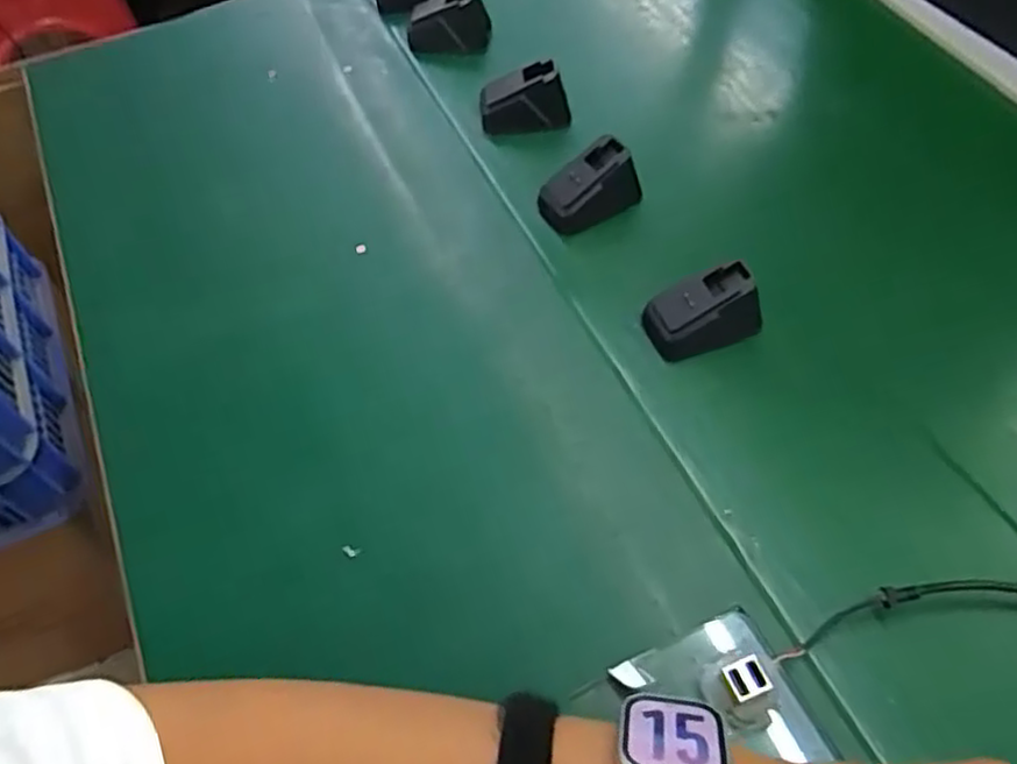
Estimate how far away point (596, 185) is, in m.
0.51
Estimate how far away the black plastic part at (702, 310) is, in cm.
46.7
